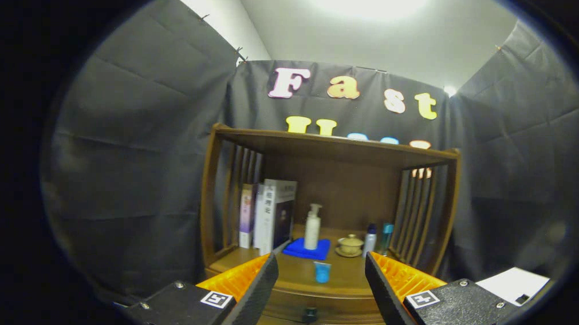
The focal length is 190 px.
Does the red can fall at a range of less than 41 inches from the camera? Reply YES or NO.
I don't see the red can anywhere in the frame.
Locate the cabinet with one point.
(358,277)
Depth order question: does the surface at (253,97) come after the surface at (298,197) going away from the camera? Reply YES or NO.
YES
Can you see the white pump bottle? Reply YES or NO.
YES
